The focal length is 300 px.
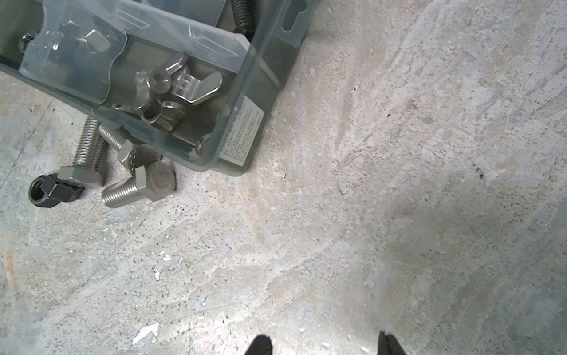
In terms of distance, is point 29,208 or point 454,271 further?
point 29,208

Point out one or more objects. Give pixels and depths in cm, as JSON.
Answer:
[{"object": "black nut", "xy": [47, 192], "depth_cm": 23.7}]

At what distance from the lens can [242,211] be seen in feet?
0.661

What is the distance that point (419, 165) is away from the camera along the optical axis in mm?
165

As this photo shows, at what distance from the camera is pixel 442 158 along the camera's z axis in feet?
0.529

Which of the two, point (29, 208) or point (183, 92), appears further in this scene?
point (29, 208)

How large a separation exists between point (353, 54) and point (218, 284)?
0.540ft

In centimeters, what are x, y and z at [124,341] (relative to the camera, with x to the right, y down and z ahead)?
(-10.6, 10.4, 21.7)

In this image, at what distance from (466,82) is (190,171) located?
0.615 ft

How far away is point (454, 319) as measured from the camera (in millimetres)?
146

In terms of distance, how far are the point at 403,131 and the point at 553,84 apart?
0.271 feet

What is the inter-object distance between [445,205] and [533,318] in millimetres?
65

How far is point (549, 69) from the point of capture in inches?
5.85

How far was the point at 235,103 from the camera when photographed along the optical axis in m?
0.161

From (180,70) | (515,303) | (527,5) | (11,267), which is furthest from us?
(11,267)

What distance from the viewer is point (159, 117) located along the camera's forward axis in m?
0.215

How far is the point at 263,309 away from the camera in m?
0.185

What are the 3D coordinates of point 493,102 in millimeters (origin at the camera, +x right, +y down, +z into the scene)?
(119, -40, 156)
